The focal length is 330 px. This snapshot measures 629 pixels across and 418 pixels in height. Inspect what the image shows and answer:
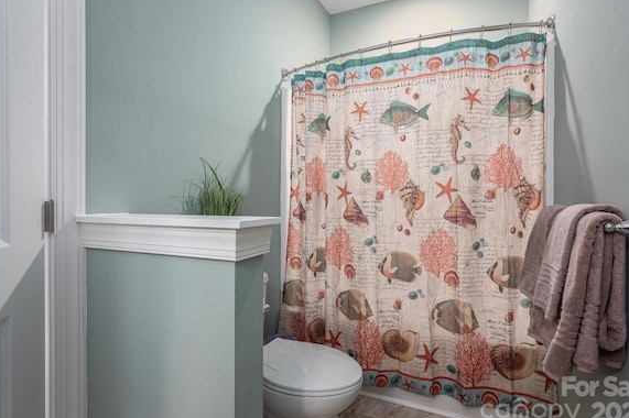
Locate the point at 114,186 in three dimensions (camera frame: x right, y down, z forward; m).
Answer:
(-0.69, -0.08, 1.15)

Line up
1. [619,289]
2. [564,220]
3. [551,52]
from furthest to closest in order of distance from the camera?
[551,52]
[564,220]
[619,289]

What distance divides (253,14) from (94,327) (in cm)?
171

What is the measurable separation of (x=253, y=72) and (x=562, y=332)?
1.82 m

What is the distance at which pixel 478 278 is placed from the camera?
1.65m

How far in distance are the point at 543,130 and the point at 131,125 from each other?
1.77m

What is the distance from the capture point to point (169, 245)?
0.88m

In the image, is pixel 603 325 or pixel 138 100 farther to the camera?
pixel 138 100

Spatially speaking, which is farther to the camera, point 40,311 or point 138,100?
point 138,100

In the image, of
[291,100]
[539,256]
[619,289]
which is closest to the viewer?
[619,289]

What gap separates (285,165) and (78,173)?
4.06ft

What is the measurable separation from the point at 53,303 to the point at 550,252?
1.54 meters

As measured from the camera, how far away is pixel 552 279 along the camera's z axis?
0.99m

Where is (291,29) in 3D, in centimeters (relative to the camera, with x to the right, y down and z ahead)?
(-15, -122, 223)

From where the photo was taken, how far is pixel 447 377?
1737mm

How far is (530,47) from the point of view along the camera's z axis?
60.5 inches

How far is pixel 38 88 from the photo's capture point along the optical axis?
95 centimetres

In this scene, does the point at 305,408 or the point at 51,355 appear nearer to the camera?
the point at 51,355

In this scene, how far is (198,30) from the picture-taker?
4.98 feet

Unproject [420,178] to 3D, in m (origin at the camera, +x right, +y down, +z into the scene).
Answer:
(0.56, -0.16, 1.73)

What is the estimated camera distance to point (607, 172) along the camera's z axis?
101cm

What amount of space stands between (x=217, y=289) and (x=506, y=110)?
1.55m

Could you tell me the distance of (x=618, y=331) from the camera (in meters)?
0.85
